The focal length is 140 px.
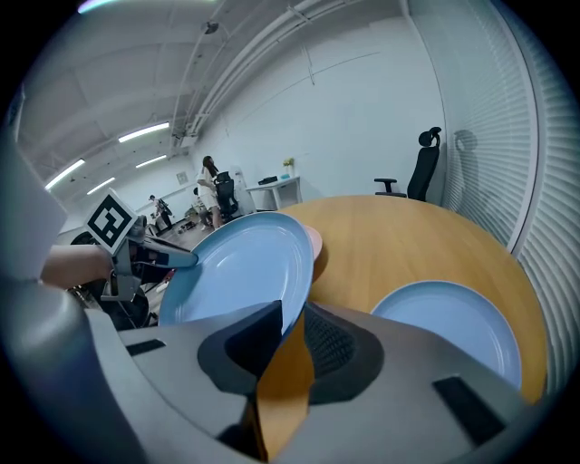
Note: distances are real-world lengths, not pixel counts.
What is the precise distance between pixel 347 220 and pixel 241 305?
0.44 meters

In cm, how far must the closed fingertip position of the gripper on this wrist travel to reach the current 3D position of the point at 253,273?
6.7

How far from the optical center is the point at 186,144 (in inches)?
151.28

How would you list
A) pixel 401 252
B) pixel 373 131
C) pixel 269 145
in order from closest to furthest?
pixel 401 252 → pixel 373 131 → pixel 269 145

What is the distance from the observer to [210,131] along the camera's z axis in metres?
3.26

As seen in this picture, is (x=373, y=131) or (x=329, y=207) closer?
(x=329, y=207)

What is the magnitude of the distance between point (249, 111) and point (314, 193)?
7.153 feet

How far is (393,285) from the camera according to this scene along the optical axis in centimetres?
21.1

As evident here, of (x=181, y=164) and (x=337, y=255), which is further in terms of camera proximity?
(x=181, y=164)

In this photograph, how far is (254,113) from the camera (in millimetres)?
2137

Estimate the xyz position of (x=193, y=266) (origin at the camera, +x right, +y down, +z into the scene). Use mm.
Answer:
(-158, 53, 192)

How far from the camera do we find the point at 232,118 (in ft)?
8.25

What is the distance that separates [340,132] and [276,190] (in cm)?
120.5

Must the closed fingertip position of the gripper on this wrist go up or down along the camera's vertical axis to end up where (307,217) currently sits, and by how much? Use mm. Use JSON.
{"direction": "up", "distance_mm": 120}

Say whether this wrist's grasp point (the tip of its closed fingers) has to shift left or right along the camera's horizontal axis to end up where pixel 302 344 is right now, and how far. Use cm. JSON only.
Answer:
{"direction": "right", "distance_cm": 2.3}

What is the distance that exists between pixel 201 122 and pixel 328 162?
372.2cm

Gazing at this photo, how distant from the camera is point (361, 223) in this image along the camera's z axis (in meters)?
0.43

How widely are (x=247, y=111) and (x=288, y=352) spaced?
347.3 centimetres

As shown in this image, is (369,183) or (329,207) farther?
(369,183)

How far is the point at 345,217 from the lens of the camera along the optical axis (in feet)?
1.62

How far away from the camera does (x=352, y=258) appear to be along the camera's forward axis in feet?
0.99

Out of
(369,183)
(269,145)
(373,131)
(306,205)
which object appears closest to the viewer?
(306,205)

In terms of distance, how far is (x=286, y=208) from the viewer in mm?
740

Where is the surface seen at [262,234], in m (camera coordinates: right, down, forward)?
(-0.042, 0.000, 0.196)

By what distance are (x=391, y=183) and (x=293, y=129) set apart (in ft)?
5.44

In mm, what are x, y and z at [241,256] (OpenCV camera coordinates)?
(-70, 31, 185)

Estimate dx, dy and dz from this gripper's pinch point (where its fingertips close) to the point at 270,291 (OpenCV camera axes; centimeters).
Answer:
(-1.6, 1.0, 3.6)
